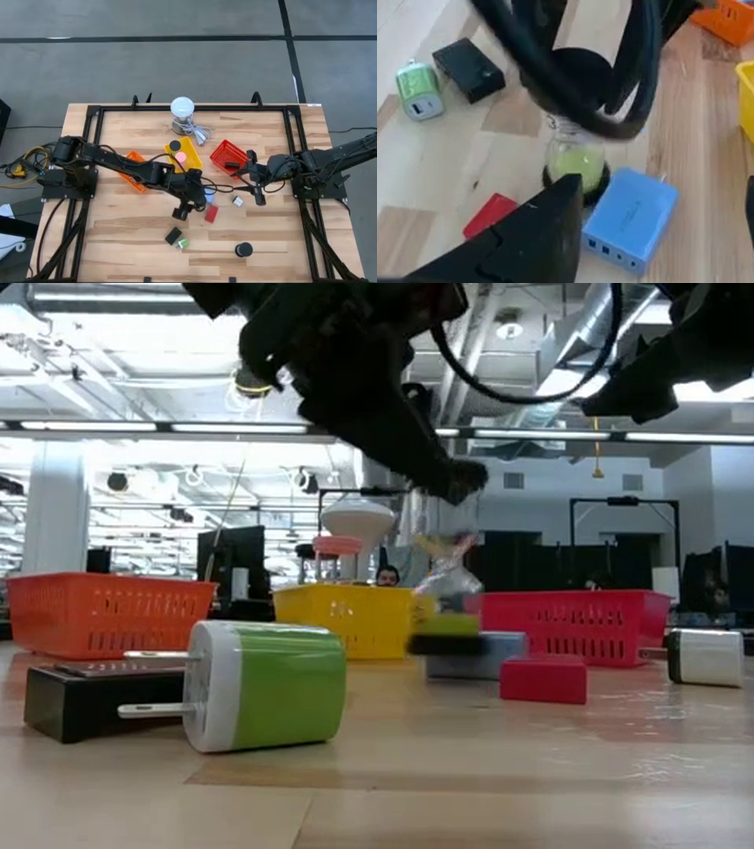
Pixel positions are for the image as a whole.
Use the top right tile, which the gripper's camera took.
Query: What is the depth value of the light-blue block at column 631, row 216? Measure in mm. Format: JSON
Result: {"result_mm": 273}
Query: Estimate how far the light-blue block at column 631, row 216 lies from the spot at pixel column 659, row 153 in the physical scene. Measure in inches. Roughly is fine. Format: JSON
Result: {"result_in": 3}
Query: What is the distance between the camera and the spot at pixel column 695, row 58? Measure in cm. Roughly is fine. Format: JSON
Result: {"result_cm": 40}
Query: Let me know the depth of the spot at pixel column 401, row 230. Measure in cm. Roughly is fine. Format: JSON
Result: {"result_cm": 31}
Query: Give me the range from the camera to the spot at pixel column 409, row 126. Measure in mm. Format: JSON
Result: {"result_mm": 362}
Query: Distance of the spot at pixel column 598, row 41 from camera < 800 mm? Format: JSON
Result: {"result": true}
